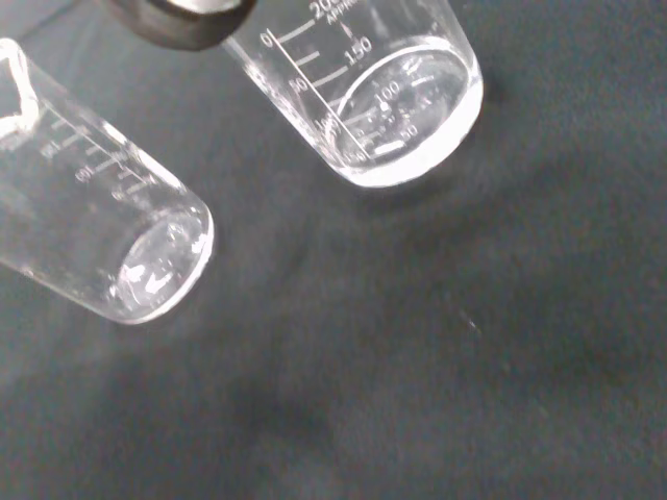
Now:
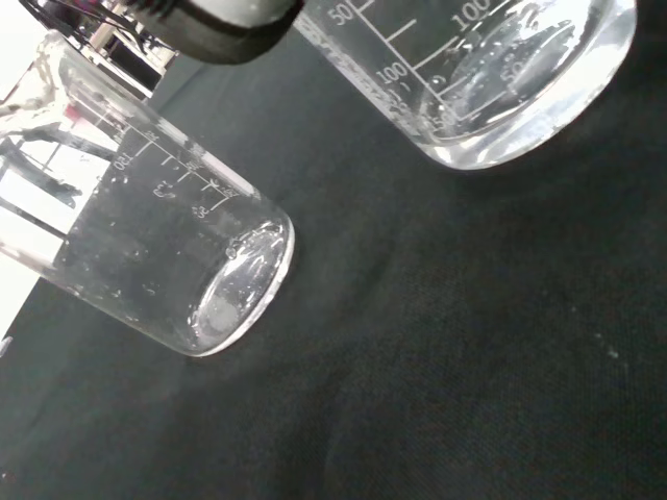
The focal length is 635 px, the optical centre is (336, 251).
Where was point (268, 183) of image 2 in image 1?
[173, 166]
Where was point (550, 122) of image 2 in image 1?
[427, 163]
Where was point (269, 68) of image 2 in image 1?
[141, 38]
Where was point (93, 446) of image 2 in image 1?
[20, 403]
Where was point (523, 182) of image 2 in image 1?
[408, 203]
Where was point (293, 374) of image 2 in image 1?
[234, 338]
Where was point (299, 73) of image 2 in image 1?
[181, 55]
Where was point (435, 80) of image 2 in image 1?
[354, 132]
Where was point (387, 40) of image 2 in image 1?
[326, 106]
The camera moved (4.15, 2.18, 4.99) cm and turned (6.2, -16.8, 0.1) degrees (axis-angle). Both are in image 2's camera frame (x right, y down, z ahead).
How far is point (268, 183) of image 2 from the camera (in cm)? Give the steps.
In image 1: (173, 166)
Lens distortion: small
Corrected for the turn = (173, 166) rotated by (-6.2, 16.8, -0.1) degrees = (363, 237)
Disparity in x = 363 − 268 = 95 px
Pixels from centre = 363 − 336 = 27 px
Depth = (focal length × move right − pixels from centre × move ahead) / disparity = (635 × 4.15 − 27 × 4.99) / 95 = (2635.25 − 134.73) / 95 = 2500.52 / 95 = 26.3 cm
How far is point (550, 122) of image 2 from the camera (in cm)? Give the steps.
In image 1: (427, 163)
Lens distortion: small
Corrected for the turn = (427, 163) rotated by (-6.2, 16.8, -0.1) degrees = (630, 228)
Disparity in y = 228 − 122 = 106 px
Pixels from centre = 228 − 251 = -23 px
Depth = (focal length × move down − pixels from centre × move ahead) / disparity = (635 × 2.18 − (-23) × 4.99) / 106 = (1384.3 − (-114.77)) / 106 = 1499.07 / 106 = 14.1 cm
